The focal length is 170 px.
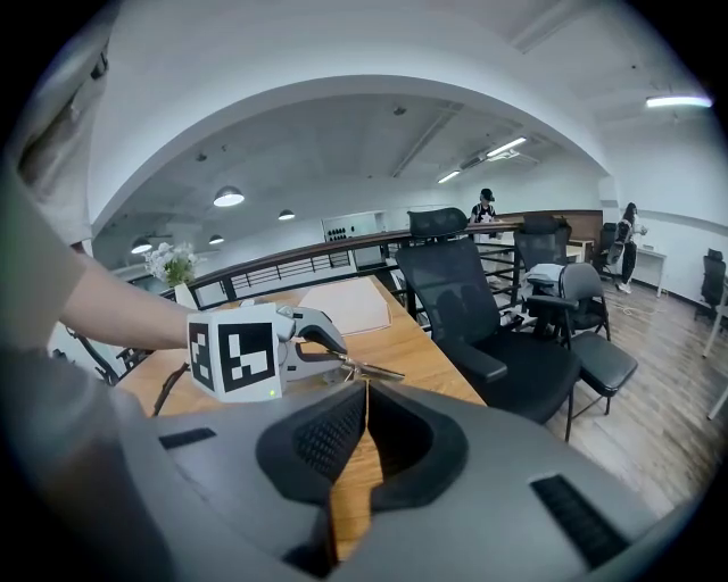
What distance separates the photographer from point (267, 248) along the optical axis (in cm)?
529.1

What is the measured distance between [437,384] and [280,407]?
23.1 centimetres

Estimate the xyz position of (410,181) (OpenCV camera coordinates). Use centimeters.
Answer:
(145.3, -394.5, 525.1)

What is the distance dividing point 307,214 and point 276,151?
8.273 feet

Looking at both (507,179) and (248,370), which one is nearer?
(248,370)

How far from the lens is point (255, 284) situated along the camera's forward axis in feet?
18.452

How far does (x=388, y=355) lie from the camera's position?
12.10 inches

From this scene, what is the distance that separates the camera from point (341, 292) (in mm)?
533

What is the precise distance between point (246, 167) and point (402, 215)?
16.268 feet

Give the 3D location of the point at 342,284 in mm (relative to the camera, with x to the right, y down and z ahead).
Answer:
(-94, -35, 628)

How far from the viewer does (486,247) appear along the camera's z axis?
1834 millimetres

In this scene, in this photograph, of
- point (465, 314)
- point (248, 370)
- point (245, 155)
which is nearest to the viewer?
point (248, 370)

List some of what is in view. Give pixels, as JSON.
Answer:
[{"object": "people", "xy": [486, 207]}]

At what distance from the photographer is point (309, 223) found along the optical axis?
17.884ft

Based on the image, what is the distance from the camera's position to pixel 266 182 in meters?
3.815

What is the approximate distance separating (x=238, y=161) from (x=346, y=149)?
247.4 centimetres

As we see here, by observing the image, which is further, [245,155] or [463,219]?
[245,155]

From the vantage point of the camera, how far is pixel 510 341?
68.0 cm
